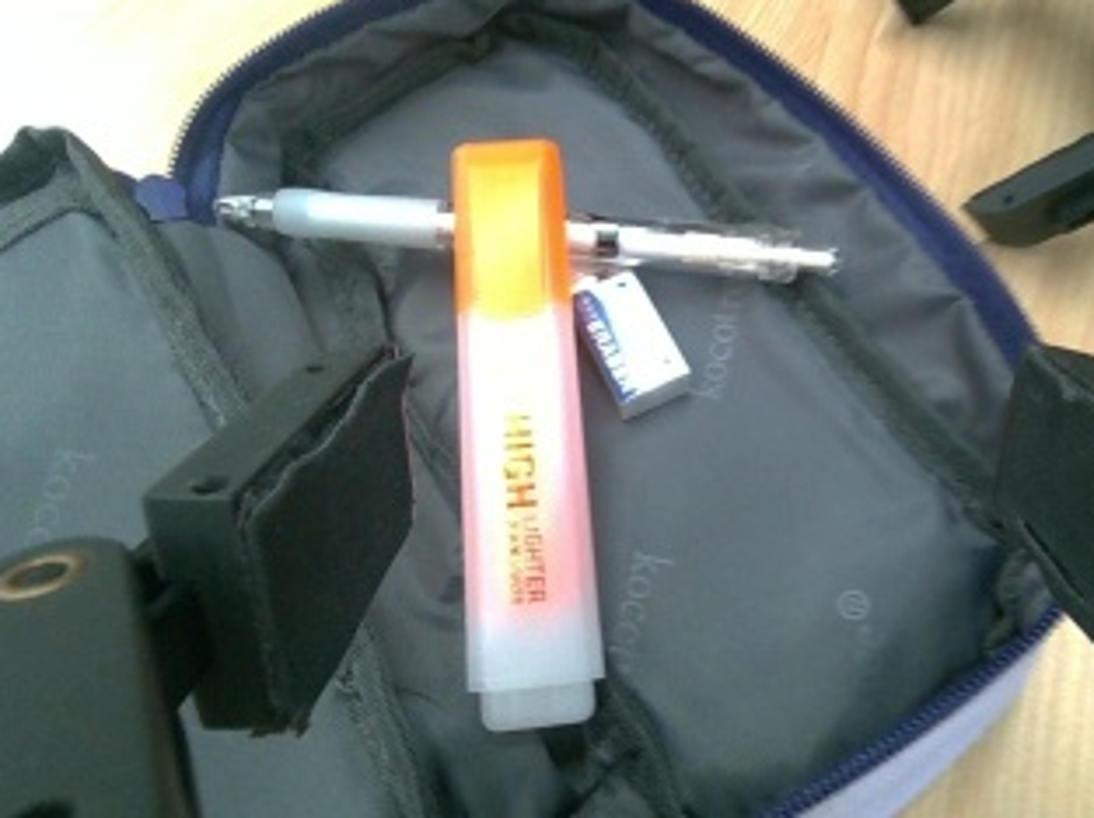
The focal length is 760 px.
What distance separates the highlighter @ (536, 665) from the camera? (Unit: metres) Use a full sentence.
Along the camera's viewing axis, the highlighter @ (536, 665) is 0.141m out.

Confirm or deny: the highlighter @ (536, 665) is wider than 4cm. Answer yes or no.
no

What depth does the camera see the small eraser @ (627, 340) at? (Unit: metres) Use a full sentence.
The range from the camera to the small eraser @ (627, 340) is 0.178m.

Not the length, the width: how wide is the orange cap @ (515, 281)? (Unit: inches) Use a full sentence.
A gripper closing on the orange cap @ (515, 281) needs an opening of about 0.9in.

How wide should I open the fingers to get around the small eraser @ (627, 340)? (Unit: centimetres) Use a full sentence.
Width-wise, the small eraser @ (627, 340) comes in at 1.9cm.

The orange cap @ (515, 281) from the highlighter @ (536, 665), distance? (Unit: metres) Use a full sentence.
The real-world distance between the orange cap @ (515, 281) and the highlighter @ (536, 665) is approximately 0.078m.

